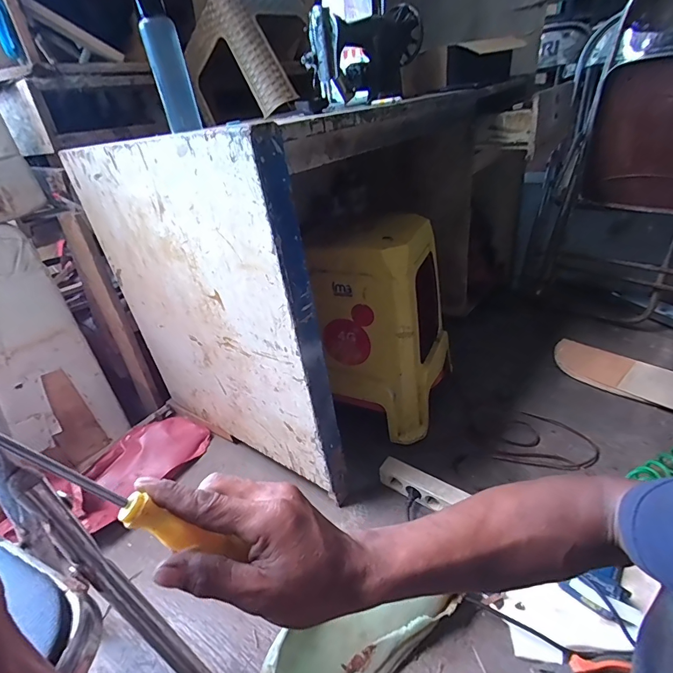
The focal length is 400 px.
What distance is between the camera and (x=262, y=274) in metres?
0.596

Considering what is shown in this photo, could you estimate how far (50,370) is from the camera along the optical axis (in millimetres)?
1047

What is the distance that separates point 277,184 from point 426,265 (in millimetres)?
517

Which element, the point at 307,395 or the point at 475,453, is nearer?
the point at 307,395

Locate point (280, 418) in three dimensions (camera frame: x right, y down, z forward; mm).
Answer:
(-110, 162, 784)

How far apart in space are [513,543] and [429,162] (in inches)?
39.40

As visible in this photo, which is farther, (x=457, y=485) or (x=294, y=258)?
(x=457, y=485)

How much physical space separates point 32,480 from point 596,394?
1195 mm

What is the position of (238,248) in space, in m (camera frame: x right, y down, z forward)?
(-0.148, -0.134, 0.601)

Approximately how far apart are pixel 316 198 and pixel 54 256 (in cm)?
101.3

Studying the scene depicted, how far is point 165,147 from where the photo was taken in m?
0.589

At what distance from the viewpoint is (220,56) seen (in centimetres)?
110.7

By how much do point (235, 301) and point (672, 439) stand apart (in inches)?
39.92

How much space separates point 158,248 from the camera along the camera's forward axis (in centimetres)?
75.3

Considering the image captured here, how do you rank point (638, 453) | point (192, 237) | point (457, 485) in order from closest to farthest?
point (192, 237) < point (457, 485) < point (638, 453)

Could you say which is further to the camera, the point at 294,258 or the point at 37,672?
the point at 294,258

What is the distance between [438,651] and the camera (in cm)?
61.6

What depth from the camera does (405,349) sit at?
87.7 cm

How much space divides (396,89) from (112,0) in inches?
29.04

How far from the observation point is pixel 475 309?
1.374 m

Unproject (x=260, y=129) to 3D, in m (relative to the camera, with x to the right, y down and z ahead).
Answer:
(-0.092, -0.253, 0.485)

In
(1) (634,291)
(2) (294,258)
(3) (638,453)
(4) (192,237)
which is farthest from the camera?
(1) (634,291)

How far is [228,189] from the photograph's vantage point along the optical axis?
0.548m
